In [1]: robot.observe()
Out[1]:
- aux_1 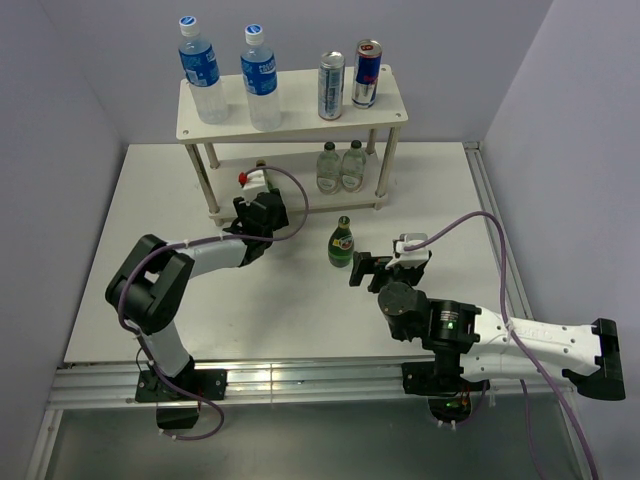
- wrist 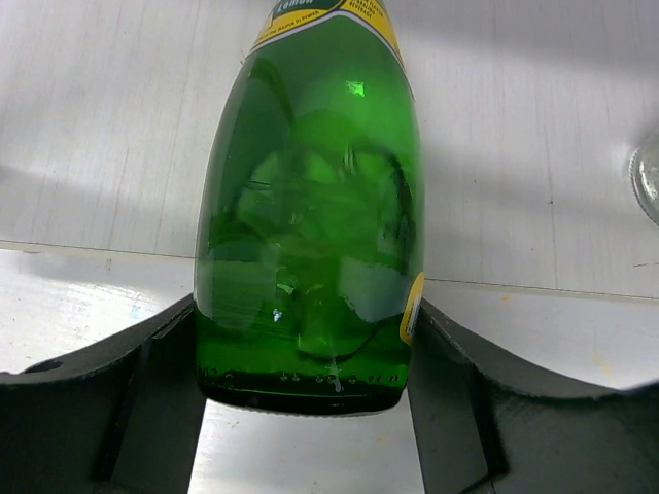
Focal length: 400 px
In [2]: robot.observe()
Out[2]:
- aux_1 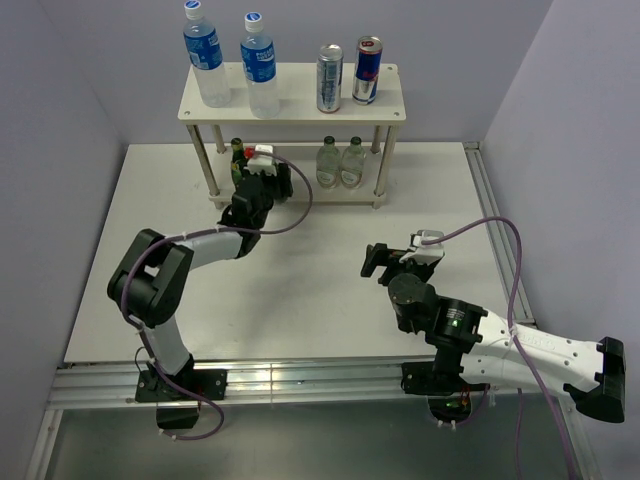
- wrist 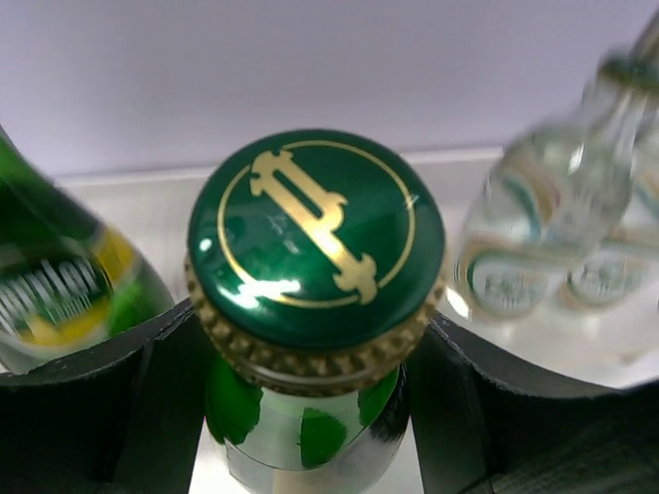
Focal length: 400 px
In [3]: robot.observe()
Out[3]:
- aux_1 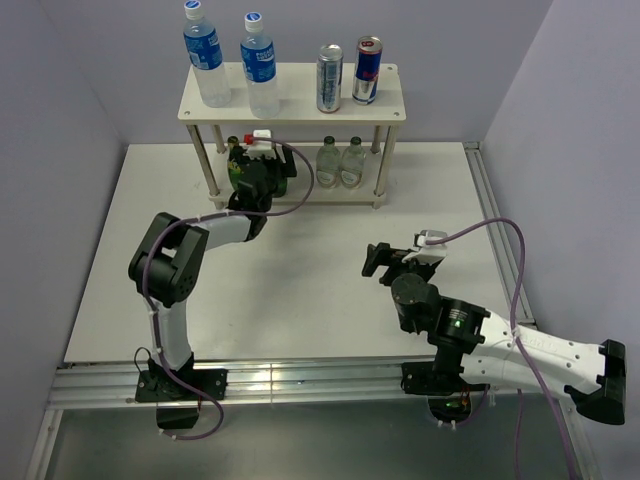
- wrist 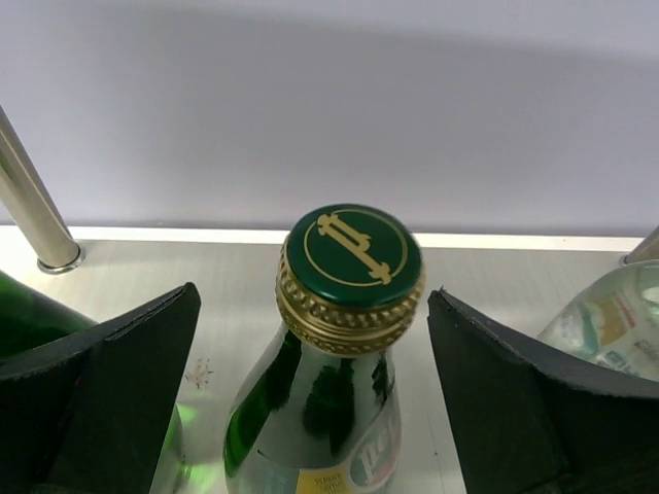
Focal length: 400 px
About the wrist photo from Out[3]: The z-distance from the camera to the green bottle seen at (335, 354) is 83 millimeters.
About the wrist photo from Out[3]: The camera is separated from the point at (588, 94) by 324 millimeters.
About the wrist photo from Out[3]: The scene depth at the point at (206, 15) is 260 millimeters.
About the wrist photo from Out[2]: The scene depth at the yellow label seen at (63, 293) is 136 millimeters.
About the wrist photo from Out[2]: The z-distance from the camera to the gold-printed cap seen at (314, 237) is 65 millimeters.
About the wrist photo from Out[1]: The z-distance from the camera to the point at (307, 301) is 93 millimeters.
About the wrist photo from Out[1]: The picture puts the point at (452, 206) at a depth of 173 millimeters.
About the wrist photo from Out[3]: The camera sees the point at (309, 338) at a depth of 81 millimeters.
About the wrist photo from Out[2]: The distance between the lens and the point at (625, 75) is 153 millimeters.
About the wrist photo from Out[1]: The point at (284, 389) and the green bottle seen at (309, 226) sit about 38 millimeters from each other.
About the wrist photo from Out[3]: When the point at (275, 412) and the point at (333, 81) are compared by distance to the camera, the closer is the point at (275, 412).
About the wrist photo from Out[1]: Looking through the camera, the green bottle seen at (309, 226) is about 93 millimeters away.
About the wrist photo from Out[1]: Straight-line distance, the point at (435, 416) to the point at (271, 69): 98 millimeters.
